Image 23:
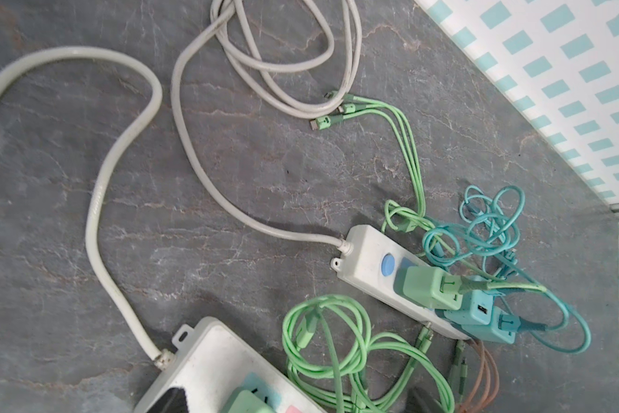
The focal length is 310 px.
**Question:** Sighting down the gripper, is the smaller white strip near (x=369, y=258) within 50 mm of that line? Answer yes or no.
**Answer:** no

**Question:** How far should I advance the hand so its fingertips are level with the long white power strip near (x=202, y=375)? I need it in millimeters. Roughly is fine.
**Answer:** roughly 84 mm

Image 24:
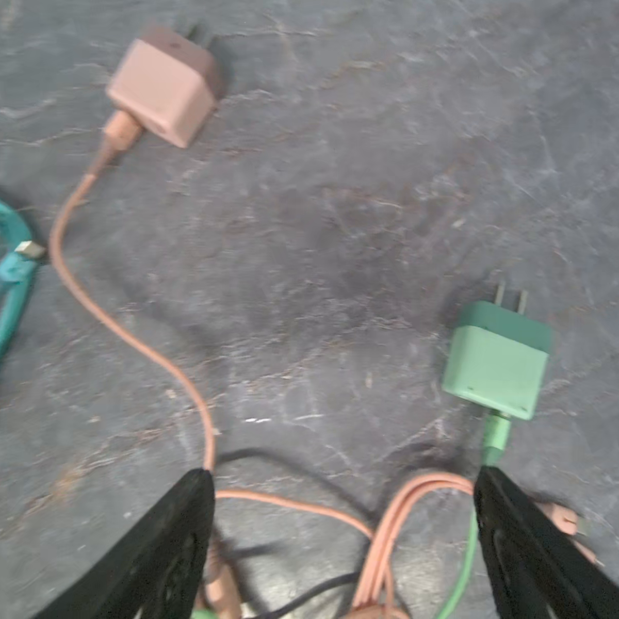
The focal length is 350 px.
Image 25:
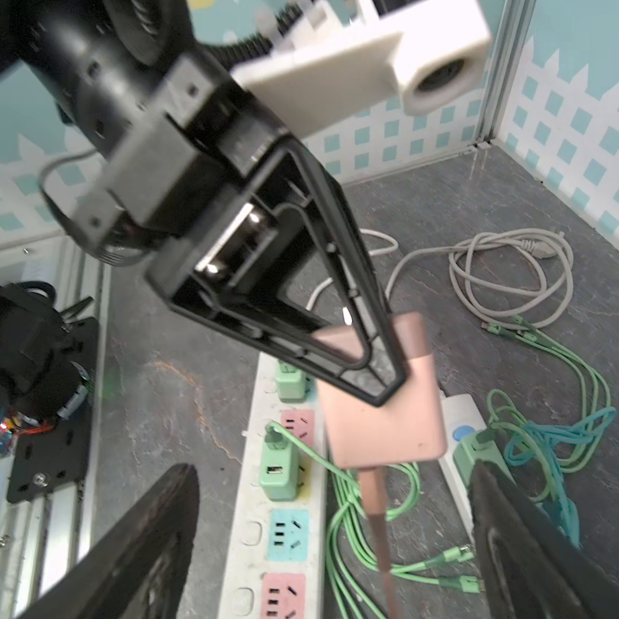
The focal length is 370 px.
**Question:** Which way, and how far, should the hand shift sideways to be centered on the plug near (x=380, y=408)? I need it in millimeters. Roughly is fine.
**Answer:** 17 mm right

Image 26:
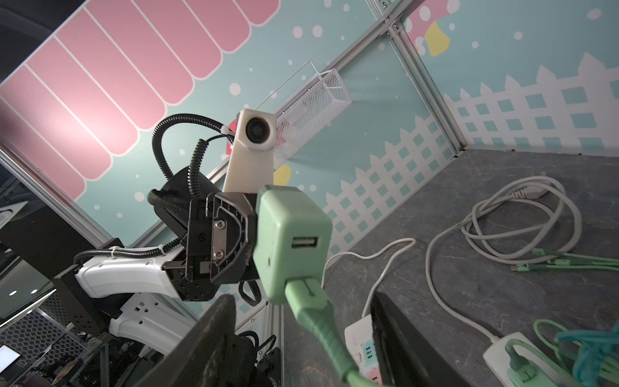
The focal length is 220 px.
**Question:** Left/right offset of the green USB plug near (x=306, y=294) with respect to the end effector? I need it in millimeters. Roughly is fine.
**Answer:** 2 mm right

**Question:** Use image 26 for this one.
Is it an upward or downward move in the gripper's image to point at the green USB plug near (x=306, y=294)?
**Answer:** up

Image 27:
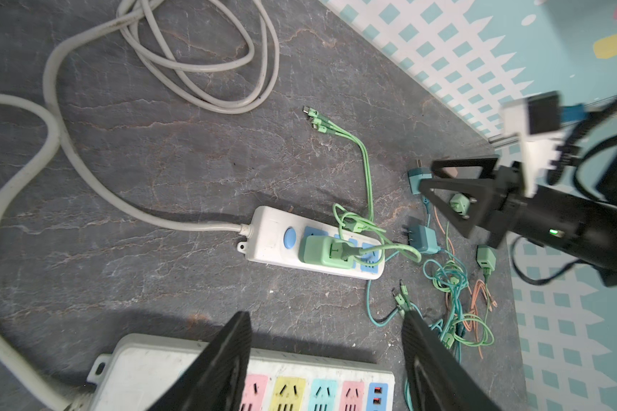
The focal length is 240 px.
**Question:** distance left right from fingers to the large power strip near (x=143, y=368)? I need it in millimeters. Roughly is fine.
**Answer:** 126 mm left

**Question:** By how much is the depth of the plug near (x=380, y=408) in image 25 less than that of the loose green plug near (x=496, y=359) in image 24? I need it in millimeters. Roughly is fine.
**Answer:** 45 mm

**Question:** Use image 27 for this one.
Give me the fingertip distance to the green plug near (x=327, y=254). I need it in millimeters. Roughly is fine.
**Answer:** roughly 133 mm

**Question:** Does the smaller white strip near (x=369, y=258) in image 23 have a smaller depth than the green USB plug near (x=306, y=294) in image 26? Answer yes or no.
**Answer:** no

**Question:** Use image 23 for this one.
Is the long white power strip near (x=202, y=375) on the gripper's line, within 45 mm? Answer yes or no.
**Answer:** no

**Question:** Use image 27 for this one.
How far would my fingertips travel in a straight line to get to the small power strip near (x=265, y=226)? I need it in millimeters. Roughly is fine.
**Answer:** roughly 160 mm

